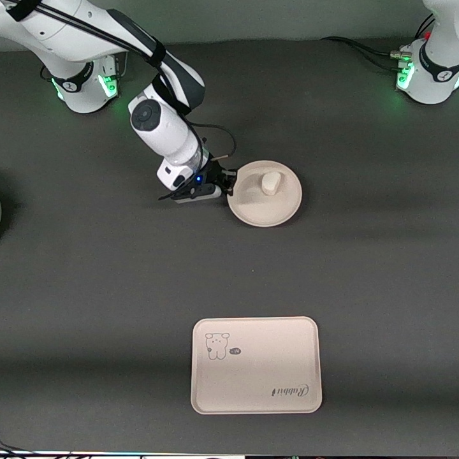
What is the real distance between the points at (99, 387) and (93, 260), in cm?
32.1
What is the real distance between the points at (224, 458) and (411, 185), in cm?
83.2
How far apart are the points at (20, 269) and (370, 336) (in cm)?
91.9
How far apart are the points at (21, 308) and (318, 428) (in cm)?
79.2
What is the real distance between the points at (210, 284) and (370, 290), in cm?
40.7
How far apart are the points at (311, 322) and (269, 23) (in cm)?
91.0
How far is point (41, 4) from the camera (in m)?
0.642
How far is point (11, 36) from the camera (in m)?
0.981
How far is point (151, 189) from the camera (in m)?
1.171
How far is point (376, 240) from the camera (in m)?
1.088
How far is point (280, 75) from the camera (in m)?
1.276
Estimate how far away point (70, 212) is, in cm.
115.9
